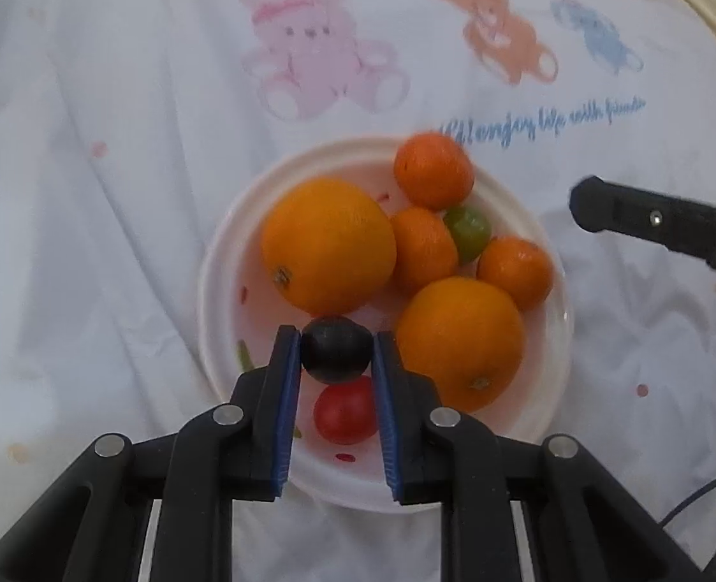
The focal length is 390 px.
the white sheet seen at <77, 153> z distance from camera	171 mm
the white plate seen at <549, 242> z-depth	212 mm
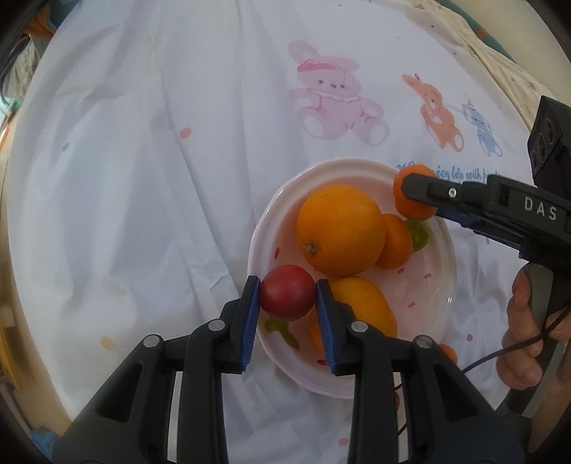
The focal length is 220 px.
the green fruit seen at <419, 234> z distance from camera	169 mm
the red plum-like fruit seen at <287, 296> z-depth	103 mm
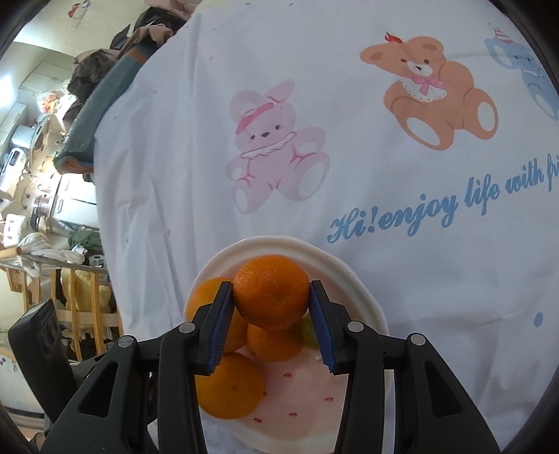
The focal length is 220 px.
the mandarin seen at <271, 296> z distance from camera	104 mm
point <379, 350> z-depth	60 mm
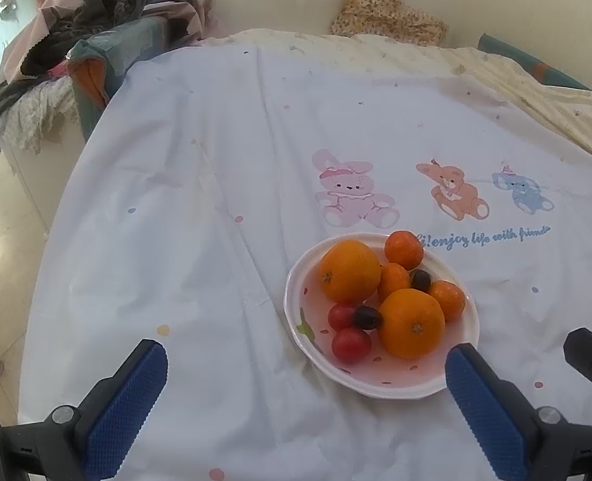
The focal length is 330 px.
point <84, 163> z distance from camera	355 mm
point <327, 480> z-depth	194 mm
